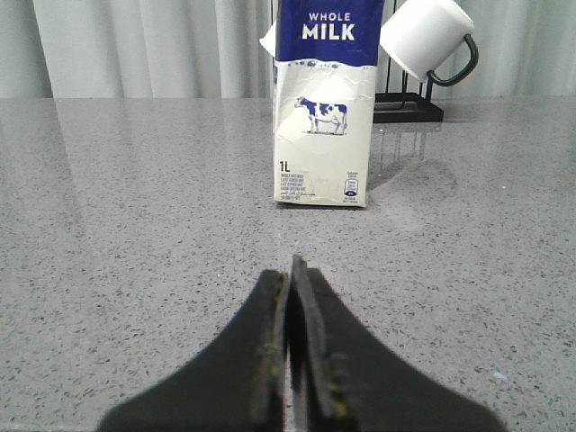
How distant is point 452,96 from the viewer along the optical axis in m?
0.741

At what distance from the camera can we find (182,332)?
0.741 feet

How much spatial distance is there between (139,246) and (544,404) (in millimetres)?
245

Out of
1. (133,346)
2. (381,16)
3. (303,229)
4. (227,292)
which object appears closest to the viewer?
(133,346)

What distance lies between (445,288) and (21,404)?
21.7 cm

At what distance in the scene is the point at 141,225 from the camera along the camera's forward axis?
1.094ft

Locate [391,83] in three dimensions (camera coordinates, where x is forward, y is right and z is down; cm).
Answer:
(72.0, 16.6, -18.5)

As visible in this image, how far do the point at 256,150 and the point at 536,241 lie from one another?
29.0cm

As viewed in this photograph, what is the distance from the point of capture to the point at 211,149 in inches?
19.61

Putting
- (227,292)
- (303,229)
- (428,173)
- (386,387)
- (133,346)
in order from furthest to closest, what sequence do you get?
(428,173)
(303,229)
(227,292)
(133,346)
(386,387)

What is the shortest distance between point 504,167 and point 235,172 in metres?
0.263

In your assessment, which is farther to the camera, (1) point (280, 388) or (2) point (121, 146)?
(2) point (121, 146)

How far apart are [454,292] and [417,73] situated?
14.18 inches

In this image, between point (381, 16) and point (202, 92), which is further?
point (202, 92)

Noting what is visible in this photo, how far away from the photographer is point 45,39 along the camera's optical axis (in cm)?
70.3

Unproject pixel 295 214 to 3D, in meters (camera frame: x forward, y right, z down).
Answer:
(0.346, 0.006, 0.013)

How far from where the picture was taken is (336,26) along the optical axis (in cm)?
29.9

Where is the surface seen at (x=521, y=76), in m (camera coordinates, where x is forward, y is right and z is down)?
(0.735, 0.382, -0.200)

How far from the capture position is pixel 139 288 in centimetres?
26.0

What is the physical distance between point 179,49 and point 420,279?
0.593m

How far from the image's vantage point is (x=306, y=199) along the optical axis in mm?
348

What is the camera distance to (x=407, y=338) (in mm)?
220

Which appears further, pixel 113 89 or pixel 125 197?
pixel 113 89
